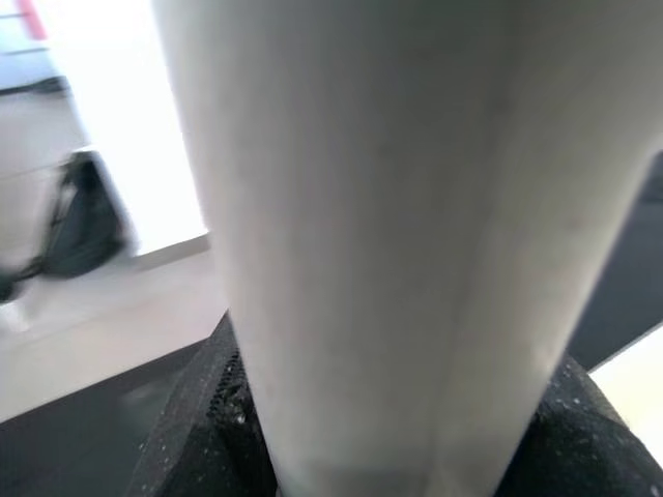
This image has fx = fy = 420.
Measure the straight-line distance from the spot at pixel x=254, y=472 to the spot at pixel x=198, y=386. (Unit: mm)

15 mm.

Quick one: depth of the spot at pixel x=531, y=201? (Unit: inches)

1.5 in.

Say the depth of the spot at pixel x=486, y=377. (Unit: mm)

53 mm.

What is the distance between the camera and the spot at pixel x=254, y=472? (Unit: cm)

6.3 cm.

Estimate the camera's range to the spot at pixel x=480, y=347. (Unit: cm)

5.0 cm.

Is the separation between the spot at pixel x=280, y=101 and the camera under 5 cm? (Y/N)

Y.

